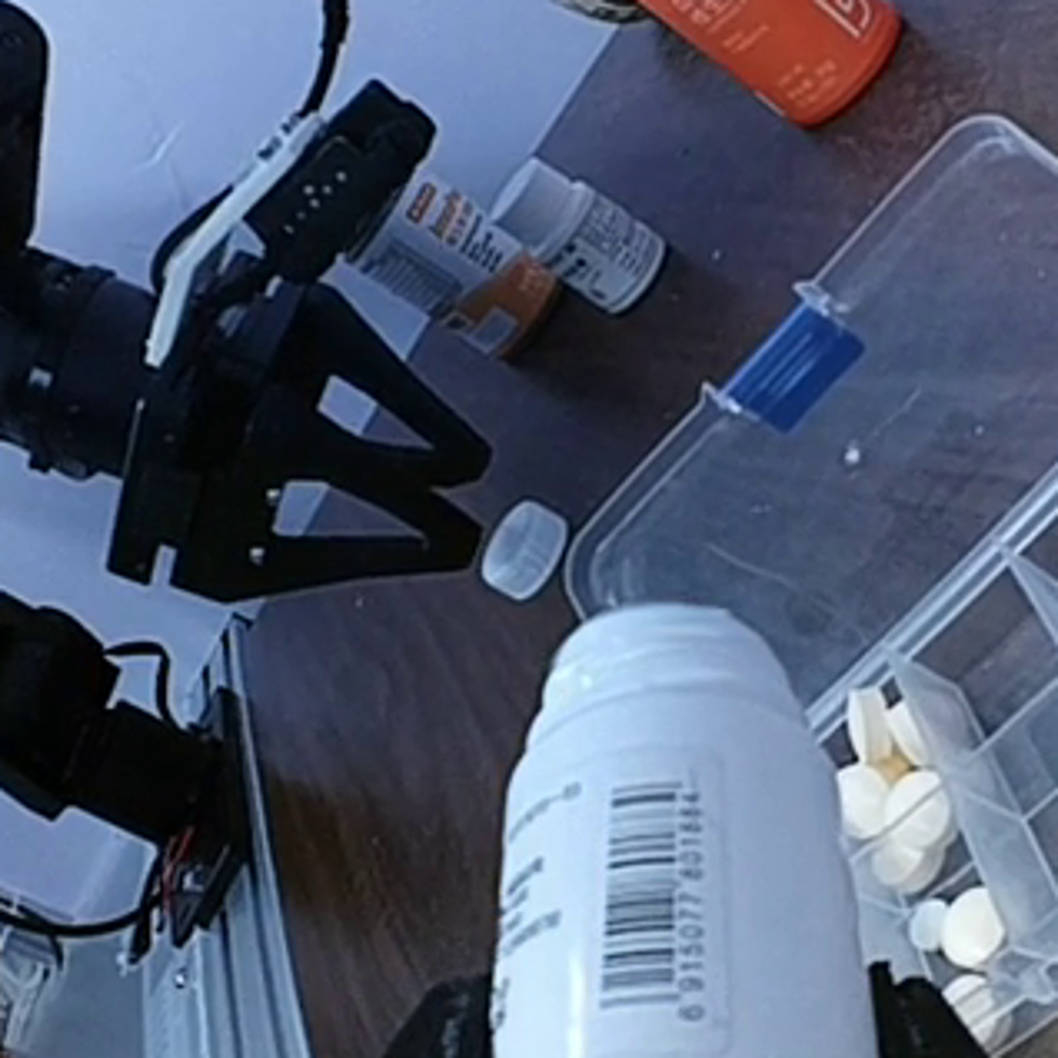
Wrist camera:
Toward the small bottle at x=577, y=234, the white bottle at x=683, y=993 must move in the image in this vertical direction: up.
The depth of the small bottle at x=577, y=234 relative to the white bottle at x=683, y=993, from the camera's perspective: farther.
